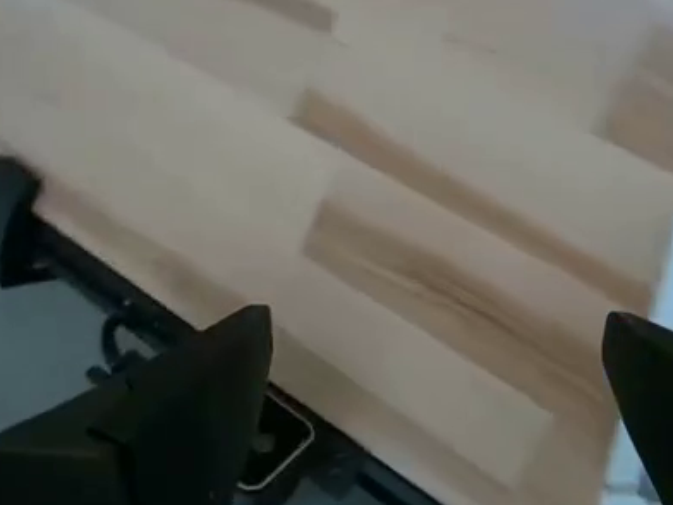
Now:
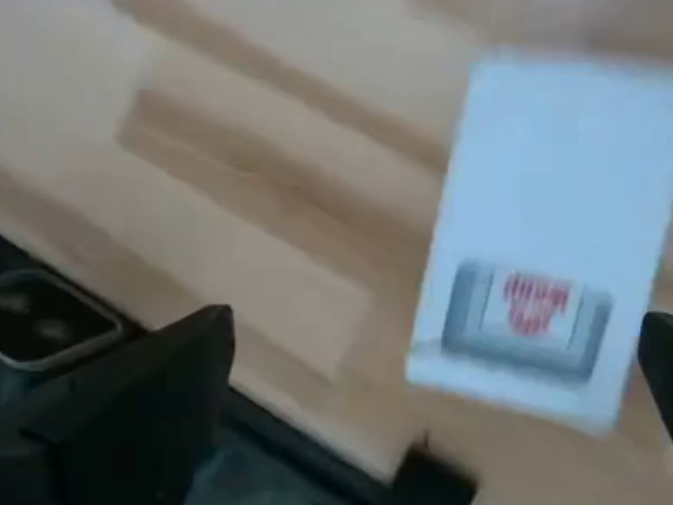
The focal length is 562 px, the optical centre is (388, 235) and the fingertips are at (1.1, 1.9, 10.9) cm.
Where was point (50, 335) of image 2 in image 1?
[265, 451]
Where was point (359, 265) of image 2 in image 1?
[541, 387]
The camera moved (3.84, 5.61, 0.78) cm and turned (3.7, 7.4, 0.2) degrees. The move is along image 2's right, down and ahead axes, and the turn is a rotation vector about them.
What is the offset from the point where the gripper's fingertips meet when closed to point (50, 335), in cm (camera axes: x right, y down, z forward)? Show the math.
Match in image 1: (265, 451)
Lens distortion: small
Corrected for the turn = (265, 451) rotated by (-3.7, -7.4, -0.2) degrees = (182, 504)
Shift in y = 504 - 335 = 169 px
Pixels from centre = 504 - 235 = 269 px
Depth = (focal length · move down - pixels from centre · move ahead) / shift = (562 · 5.61 - 269 · 0.78) / 169 = (3152.82 - 209.82) / 169 = 2943 / 169 = 17.4 cm
Right of the camera = (x - centre x) · depth / focal length = (50 - 388) · 17.4 / 562 = -10.5 cm
Down from the camera = (y - centre y) · depth / focal length = (335 - 235) · 17.4 / 562 = 3.1 cm
From the fingertips = (right, down, depth) - fingertips = (-10.5, 3.1, 17.4) - (1.1, 1.9, 10.9) = (-11.6, 1.2, 6.5) cm
Between the fingers? no
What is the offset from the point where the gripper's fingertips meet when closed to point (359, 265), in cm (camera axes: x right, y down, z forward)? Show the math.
Match in image 1: (541, 387)
Lens distortion: small
Corrected for the turn = (541, 387) rotated by (-3.7, -7.4, -0.2) degrees = (468, 422)
Shift in y = 422 - 265 = 157 px
Pixels from centre = 422 - 235 = 187 px
Depth = (focal length · move down - pixels from centre · move ahead) / shift = (562 · 5.61 - 187 · 0.78) / 157 = (3152.82 - 145.86) / 157 = 3006.96 / 157 = 19.2 cm
Right of the camera = (x - centre x) · depth / focal length = (359 - 388) · 19.2 / 562 = -1.0 cm
Down from the camera = (y - centre y) · depth / focal length = (265 - 235) · 19.2 / 562 = 1.0 cm
From the fingertips = (right, down, depth) - fingertips = (-1.0, 1.0, 19.2) - (1.1, 1.9, 10.9) = (-2.1, -0.9, 8.3) cm
Between the fingers? no
